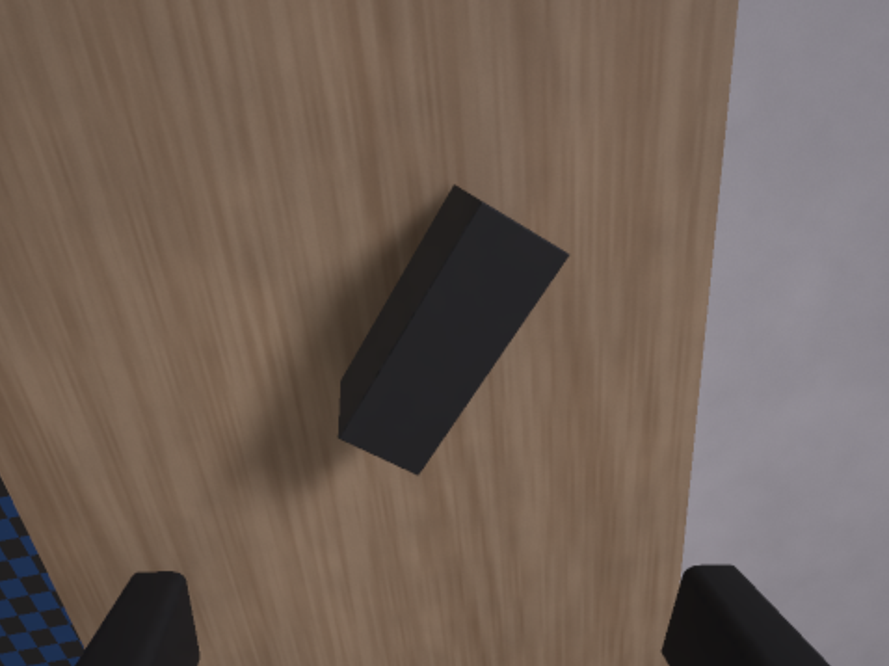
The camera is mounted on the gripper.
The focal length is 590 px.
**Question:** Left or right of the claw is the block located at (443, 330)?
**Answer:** right

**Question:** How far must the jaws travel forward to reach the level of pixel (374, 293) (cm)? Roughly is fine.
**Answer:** 16

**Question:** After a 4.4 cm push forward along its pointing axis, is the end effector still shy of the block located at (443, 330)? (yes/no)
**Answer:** Yes

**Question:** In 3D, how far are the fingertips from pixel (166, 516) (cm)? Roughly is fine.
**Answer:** 21

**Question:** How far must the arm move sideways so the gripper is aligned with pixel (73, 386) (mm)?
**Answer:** 134 left

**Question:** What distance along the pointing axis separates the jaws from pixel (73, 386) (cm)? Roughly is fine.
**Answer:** 16

